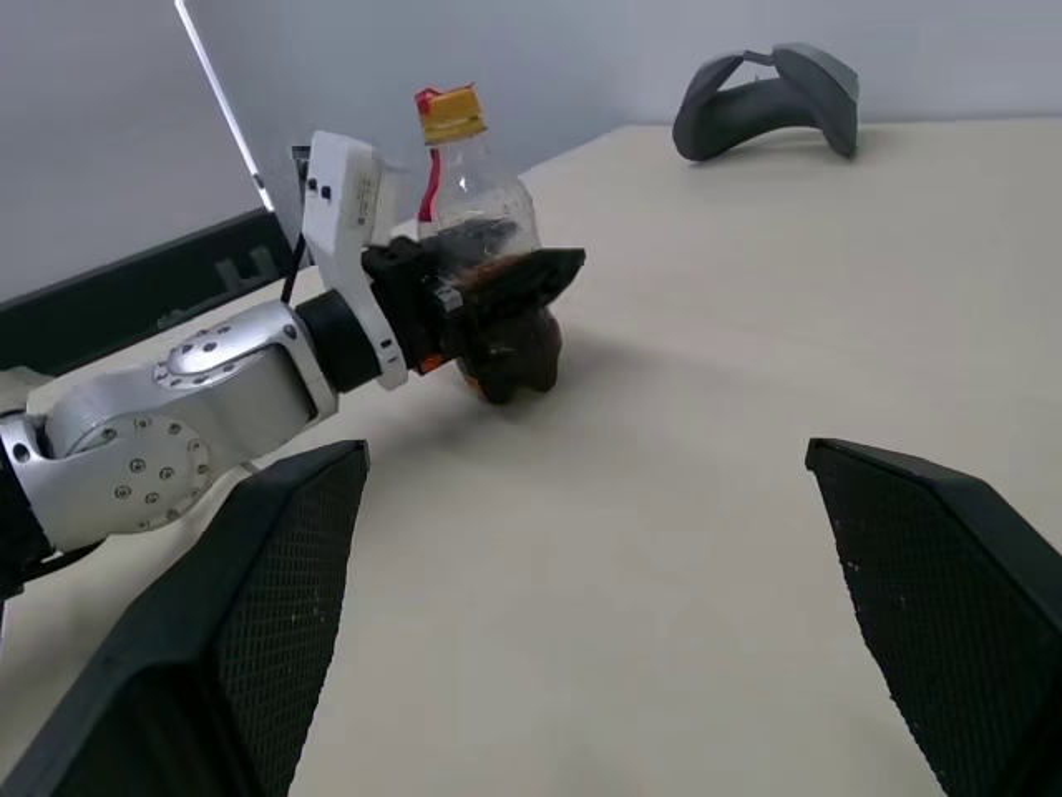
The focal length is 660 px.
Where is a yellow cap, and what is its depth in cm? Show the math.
Pixel: (452, 115)
Endpoints: (420, 119), (478, 106)
Size in the image = sqrt((478 - 420)**2 + (119 - 106)**2) = 59 px
True size ~ 2.9 cm
Depth = focal length * true size / size in the image = 660 * 2.9 / 59 = 32.4 cm
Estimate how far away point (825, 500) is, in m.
0.099
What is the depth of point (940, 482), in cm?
7.4
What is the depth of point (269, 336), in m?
0.293
